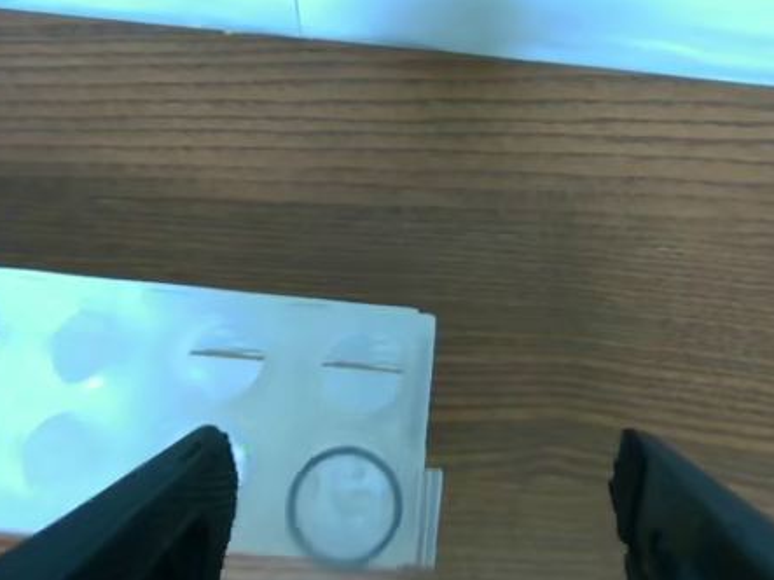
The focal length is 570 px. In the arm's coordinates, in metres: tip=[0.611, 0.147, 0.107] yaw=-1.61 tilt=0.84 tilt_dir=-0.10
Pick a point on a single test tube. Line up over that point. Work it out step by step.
Single test tube: pixel (345, 504)
Going straight down, the gripper lands at: (414, 470)
Offset right in the picture ≈ -0.015 m
Offset up in the picture ≈ -0.007 m
Picture right, in the arm's axes = (cos(yaw), sin(yaw)) = (cos(-1.61), sin(-1.61)) = (-0.039, -0.999)
Picture up, in the arm's axes = (-sin(yaw), cos(yaw)) = (0.999, -0.039)
Move = offset right · picture right + offset up · picture up = -0.015 · (-0.039, -0.999) + (-0.007) · (0.999, -0.039) = (-0.006, 0.015) m
Goal = tip + move = (0.611, 0.147) + (-0.006, 0.015) = (0.605, 0.162) m
Length of the move = √((-0.006)² + 0.015²) = 0.016 m
Lined up already (within 0.02 m)? 0.016 < 0.02, so yes
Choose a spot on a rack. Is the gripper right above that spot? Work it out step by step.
Rack: pixel (128, 379)
Going straight down, the gripper lands at: (414, 470)
Offset right in the picture ≈ -0.065 m
Offset up in the picture ≈ 0.017 m
Picture right, in the arm's axes = (cos(yaw), sin(yaw)) = (cos(-1.61), sin(-1.61)) = (-0.039, -0.999)
Picture up, in the arm's axes = (-sin(yaw), cos(yaw)) = (0.999, -0.039)
Move = offset right · picture right + offset up · picture up = -0.065 · (-0.039, -0.999) + 0.017 · (0.999, -0.039) = (0.020, 0.064) m
Goal = tip + move = (0.611, 0.147) + (0.020, 0.064) = (0.631, 0.211) m
Length of the move = √(0.020² + 0.064²) = 0.067 m
Lined up (within 0.02 m)? 0.067 ≥ 0.02, so no
